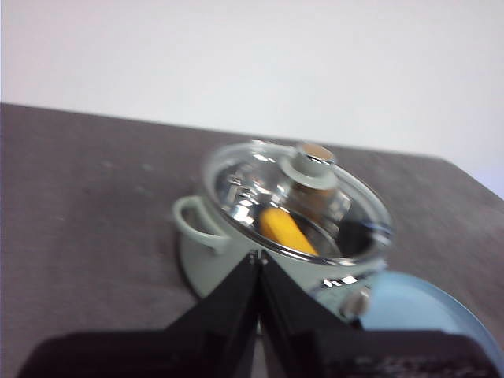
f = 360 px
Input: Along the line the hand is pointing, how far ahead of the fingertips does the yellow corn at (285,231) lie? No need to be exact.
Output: 29 cm more.
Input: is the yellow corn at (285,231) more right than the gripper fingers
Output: Yes
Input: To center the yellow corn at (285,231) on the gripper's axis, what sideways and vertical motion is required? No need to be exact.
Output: It's 4 cm to the right and 14 cm down in the gripper's frame.
